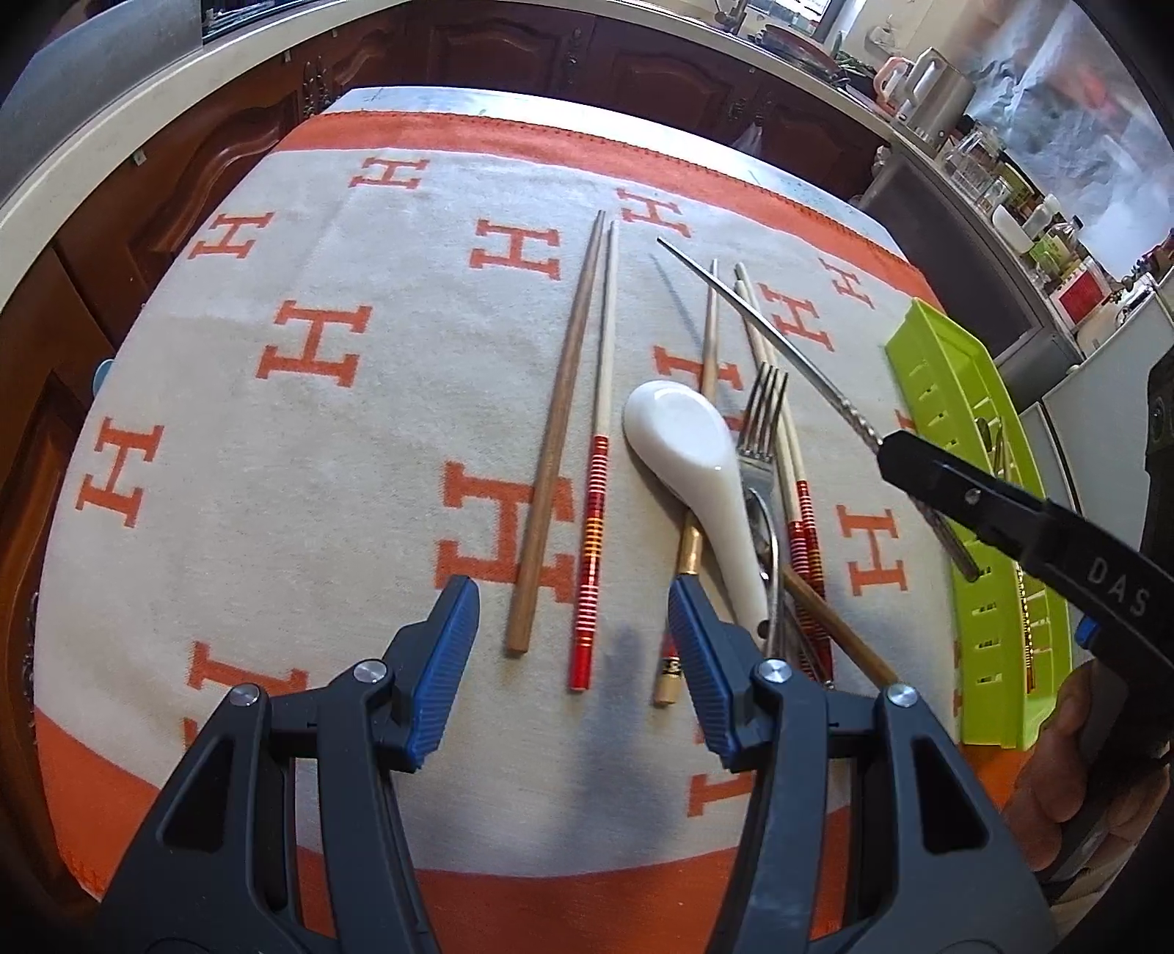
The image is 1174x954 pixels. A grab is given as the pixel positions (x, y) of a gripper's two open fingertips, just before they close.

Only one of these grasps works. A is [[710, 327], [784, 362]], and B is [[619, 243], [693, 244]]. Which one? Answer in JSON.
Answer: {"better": "A", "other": "slips"}

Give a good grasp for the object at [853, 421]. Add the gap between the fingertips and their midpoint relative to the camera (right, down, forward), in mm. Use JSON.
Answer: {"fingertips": [[740, 371], [781, 361]], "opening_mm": 32, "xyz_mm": [90, -45, 201]}

